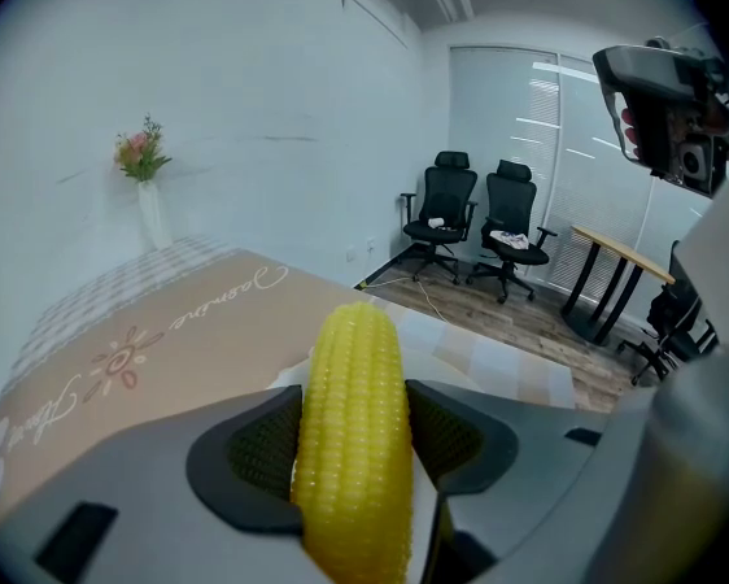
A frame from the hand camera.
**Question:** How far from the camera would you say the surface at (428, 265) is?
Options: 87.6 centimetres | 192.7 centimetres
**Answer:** 192.7 centimetres

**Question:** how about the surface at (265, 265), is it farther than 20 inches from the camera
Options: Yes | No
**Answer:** No

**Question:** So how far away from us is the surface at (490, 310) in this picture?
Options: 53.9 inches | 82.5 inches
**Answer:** 53.9 inches

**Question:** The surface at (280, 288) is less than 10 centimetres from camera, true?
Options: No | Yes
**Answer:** No

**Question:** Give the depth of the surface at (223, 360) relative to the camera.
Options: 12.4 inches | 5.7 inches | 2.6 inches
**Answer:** 5.7 inches

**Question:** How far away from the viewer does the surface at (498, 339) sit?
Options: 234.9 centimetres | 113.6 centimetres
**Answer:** 113.6 centimetres

